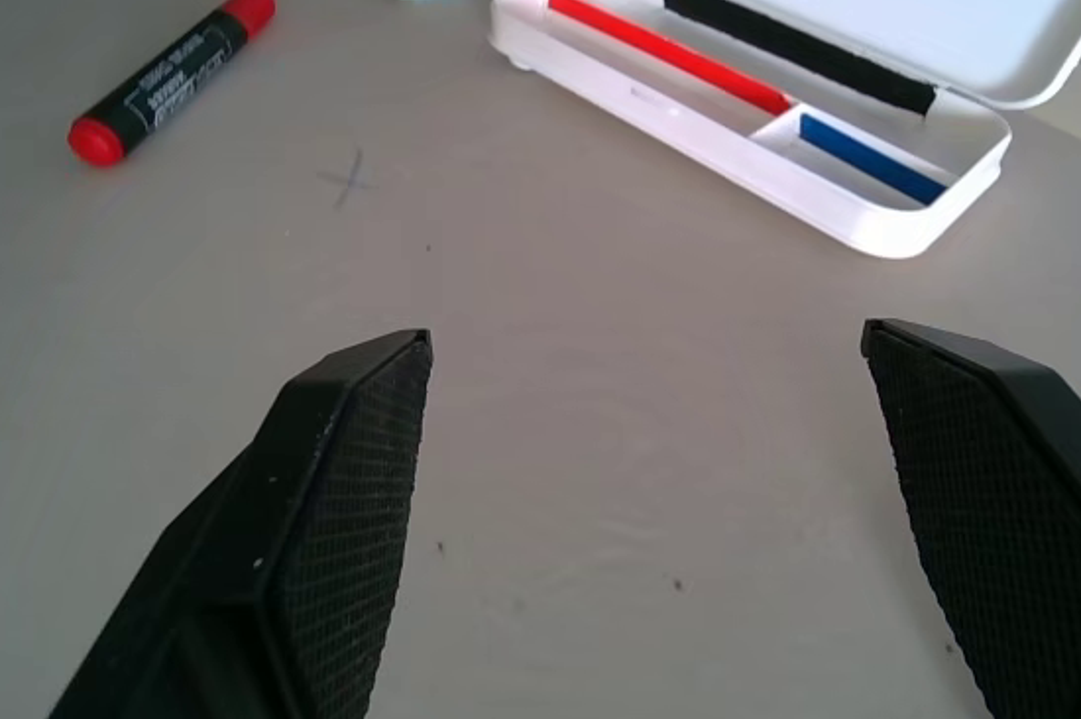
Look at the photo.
Question: Determine whether the red-capped black marker is narrower than 4 centimetres.
(A) No (B) Yes
Answer: (B) Yes

